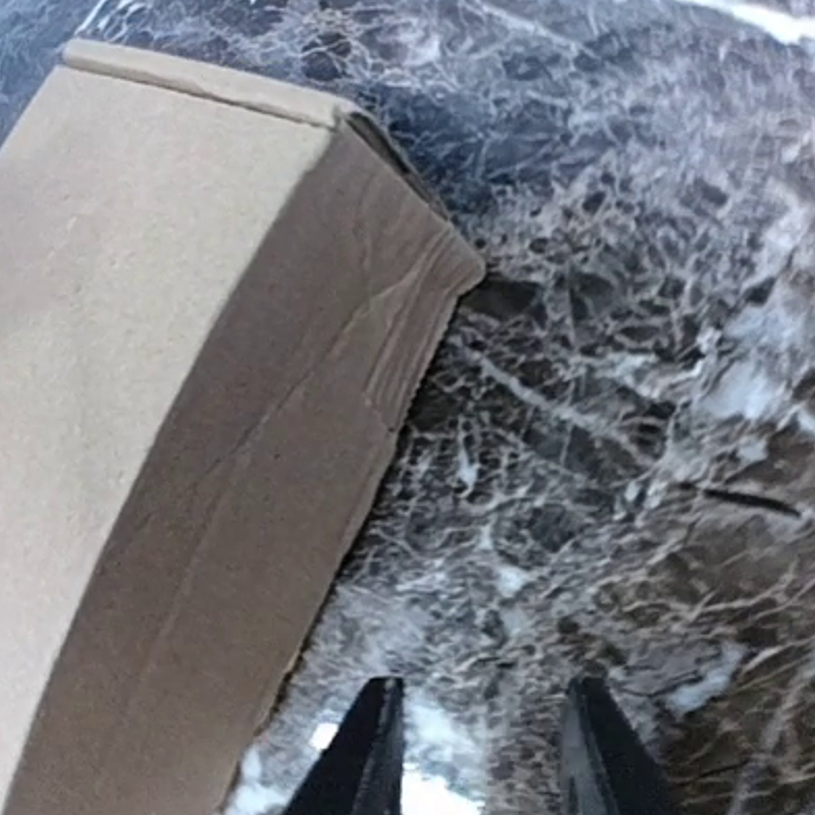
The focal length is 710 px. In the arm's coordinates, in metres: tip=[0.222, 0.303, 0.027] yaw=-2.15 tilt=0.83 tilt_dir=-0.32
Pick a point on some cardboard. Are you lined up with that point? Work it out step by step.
Cardboard: at (121, 455)
Where the gripper would land if lowered vertically: (519, 690)
Error right in the picture ~ -0.041 m
Error up in the picture ~ 0.034 m
Picture right, in the arm's axes = (cos(yaw), sin(yaw)) = (cos(-2.15), sin(-2.15)) = (-0.547, -0.837)
Picture up, in the arm's axes = (-sin(yaw), cos(yaw)) = (0.837, -0.547)
Move = error right * picture right + error up * picture up = -0.041 * (-0.547, -0.837) + 0.034 * (0.837, -0.547) = (0.051, 0.016) m
Goal = tip + move = (0.222, 0.303) + (0.051, 0.016) = (0.273, 0.319) m
Distance to move = sqrt(0.051**2 + 0.016**2) = 0.053 m
Lined up (within 0.02 m)? 0.053 >= 0.02, so no
